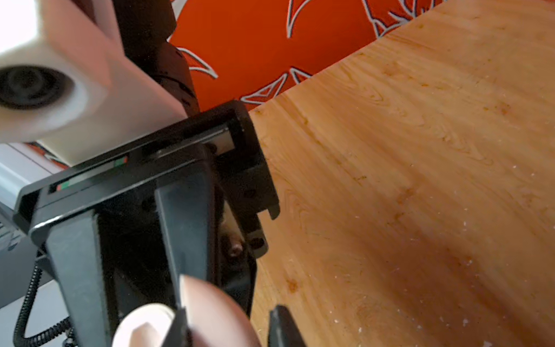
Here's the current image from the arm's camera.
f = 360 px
- I'd like the distance from the camera to the spot at pixel (358, 323). Tell me briefly.
- I'd say 38.6 centimetres.
- Need to know if the spot at pixel (428, 289) is further from the camera than the spot at pixel (53, 230).
- Yes.
- Distance of the spot at pixel (92, 338) from the lens? Tell me briefly.
- It's about 11.6 centimetres away.
- Give me the depth of the spot at pixel (261, 330). Tell me briefly.
- About 40.6 centimetres from the camera.
